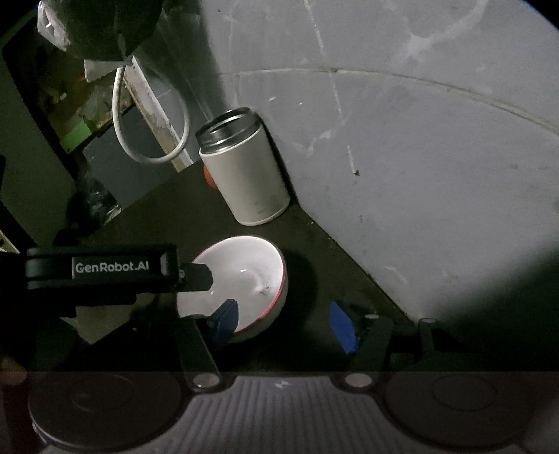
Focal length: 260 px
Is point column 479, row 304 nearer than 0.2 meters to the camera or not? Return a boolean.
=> true
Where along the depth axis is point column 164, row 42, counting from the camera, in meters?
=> 0.347 meters
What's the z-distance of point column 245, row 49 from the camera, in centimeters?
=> 15.4 centimeters
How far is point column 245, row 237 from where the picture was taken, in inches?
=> 7.7 inches
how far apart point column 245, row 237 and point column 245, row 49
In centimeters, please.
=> 14.7 centimeters
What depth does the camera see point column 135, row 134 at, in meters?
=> 0.848 meters
